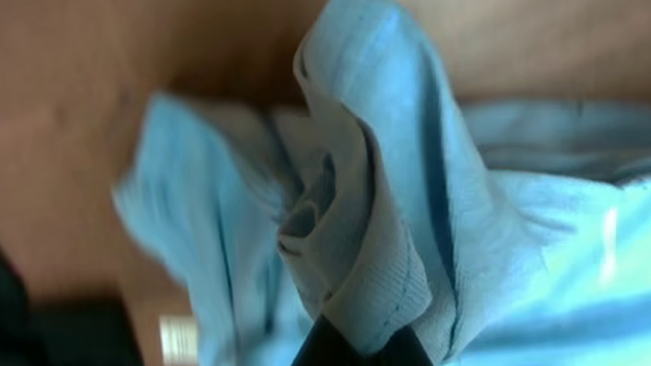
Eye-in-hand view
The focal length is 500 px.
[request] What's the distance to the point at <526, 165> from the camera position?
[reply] 9.7 inches or so.
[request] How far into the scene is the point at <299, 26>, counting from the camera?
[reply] About 9.2 inches.
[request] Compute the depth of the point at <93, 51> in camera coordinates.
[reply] Looks like 9.6 inches.
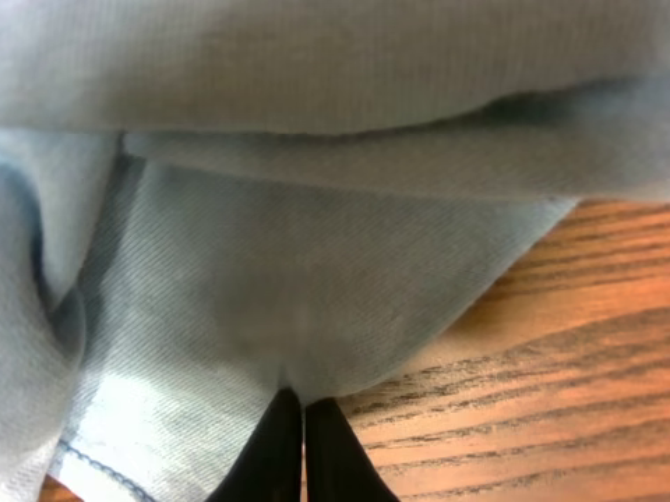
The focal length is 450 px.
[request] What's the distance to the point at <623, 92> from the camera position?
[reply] 2.6 inches or so.
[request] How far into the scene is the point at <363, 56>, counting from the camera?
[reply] About 2.5 inches.
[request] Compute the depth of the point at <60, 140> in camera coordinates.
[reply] Looks like 2.6 inches.
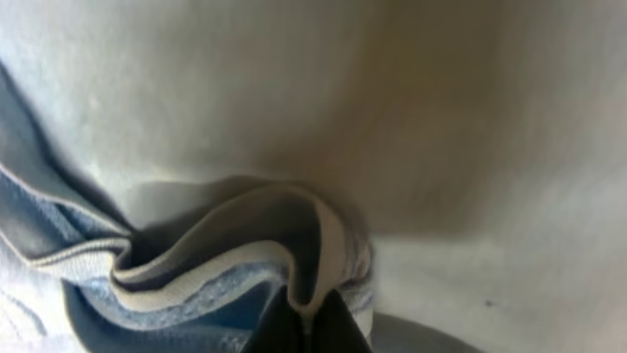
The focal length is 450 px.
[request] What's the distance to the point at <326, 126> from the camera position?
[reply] 4.4 inches or so.
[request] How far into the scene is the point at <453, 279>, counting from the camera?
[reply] About 5.0 inches.
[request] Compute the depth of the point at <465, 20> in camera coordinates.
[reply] Looks like 3.8 inches.
